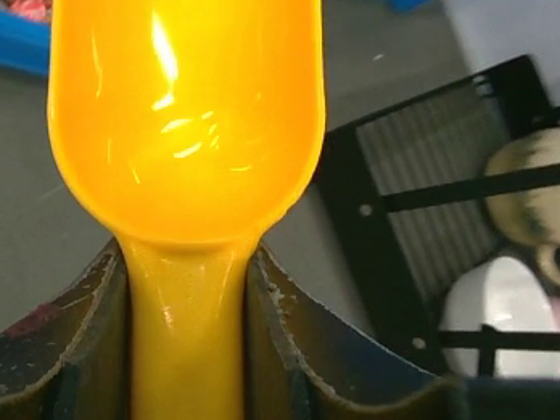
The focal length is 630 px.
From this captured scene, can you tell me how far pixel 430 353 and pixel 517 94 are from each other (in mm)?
300

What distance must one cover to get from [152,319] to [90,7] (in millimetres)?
66

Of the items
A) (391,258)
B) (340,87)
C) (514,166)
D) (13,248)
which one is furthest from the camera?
(514,166)

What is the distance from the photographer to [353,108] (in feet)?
1.709

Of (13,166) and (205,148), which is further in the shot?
(13,166)

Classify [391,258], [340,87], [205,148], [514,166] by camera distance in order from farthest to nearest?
[514,166]
[340,87]
[391,258]
[205,148]

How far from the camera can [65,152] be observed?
123 mm

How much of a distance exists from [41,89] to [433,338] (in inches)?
11.65

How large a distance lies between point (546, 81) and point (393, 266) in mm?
299

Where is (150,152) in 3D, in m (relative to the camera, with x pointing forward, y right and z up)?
(0.127, -0.027, 0.012)

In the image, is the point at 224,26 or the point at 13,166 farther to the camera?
the point at 13,166

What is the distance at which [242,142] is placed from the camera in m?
0.131

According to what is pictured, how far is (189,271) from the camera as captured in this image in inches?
4.83

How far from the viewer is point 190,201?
0.125 m

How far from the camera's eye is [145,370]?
121mm

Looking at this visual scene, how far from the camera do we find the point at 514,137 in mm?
635

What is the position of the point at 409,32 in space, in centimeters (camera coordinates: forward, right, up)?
(57.9, 11.7, 16.1)

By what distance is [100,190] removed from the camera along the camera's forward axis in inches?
4.88

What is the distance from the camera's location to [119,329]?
0.348 ft

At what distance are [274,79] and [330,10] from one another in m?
0.417

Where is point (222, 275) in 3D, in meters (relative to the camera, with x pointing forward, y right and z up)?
(0.124, -0.011, -0.013)

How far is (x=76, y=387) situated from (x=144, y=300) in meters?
0.053

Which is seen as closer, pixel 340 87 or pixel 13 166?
pixel 13 166
